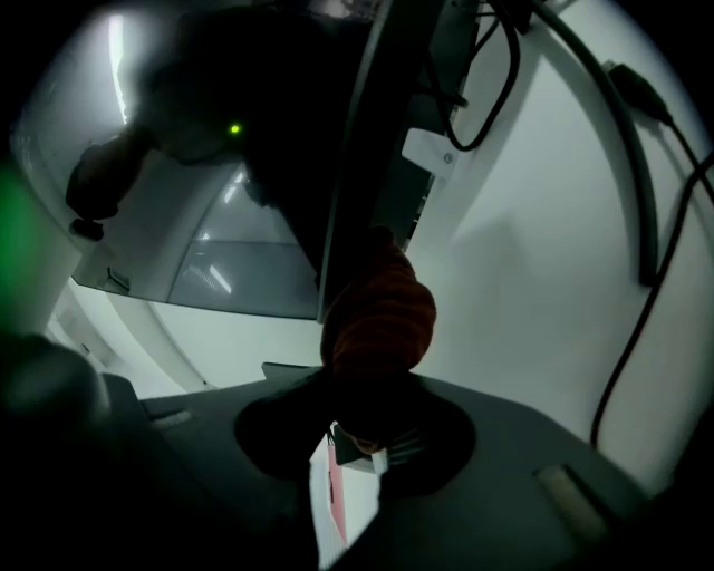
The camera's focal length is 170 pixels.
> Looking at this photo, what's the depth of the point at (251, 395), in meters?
About 0.051 m.
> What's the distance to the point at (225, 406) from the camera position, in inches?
About 1.6 in.
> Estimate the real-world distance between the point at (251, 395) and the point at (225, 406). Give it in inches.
About 0.5 in.
